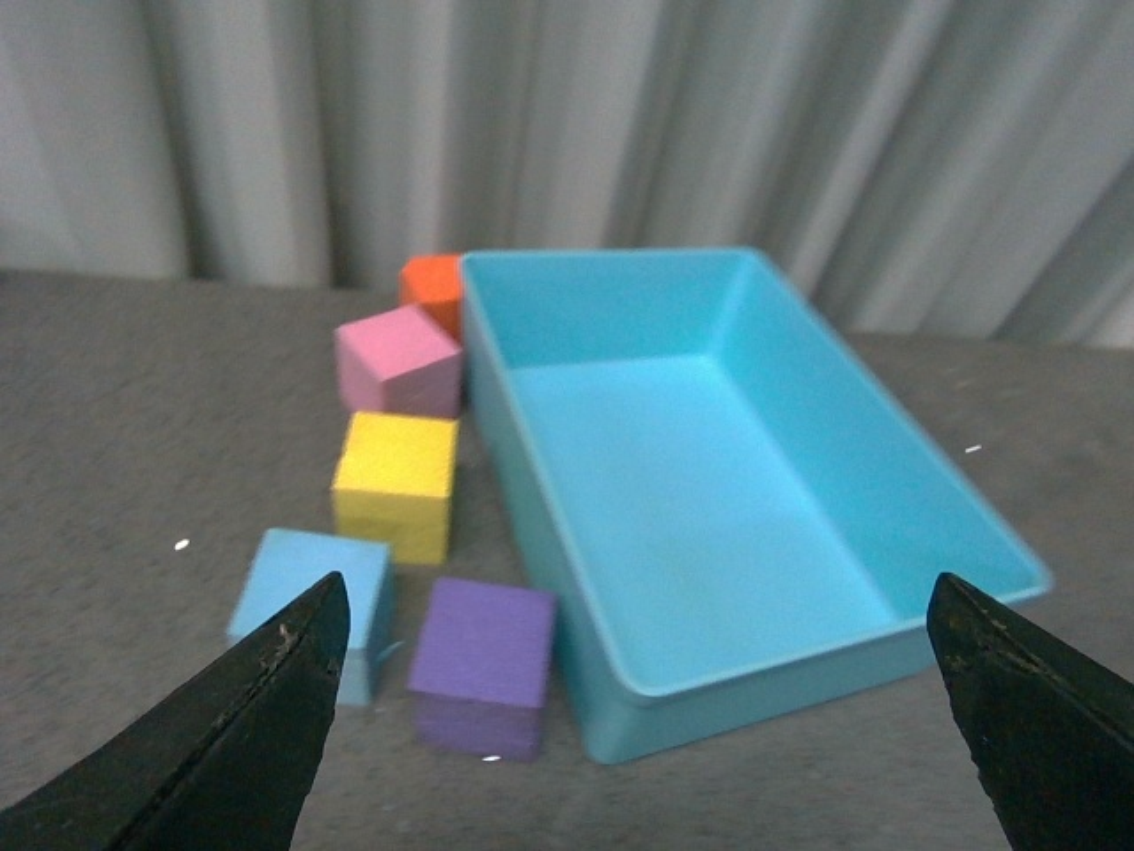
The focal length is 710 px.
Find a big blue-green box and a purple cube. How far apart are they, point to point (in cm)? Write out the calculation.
Big blue-green box: pixel (737, 518), depth: about 48.3 cm
Purple cube: pixel (479, 674), depth: about 30.4 cm
Gap across the image: about 16.1 cm
Depth gap = 48.3 - 30.4 = 17.9 cm
Distance = sqrt(gap across the image^2 + depth gap^2) = sqrt(16.1^2 + 17.9^2) = 24.1 cm
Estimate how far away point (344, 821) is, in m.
0.309
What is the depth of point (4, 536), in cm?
38.0
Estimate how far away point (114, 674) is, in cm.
33.8
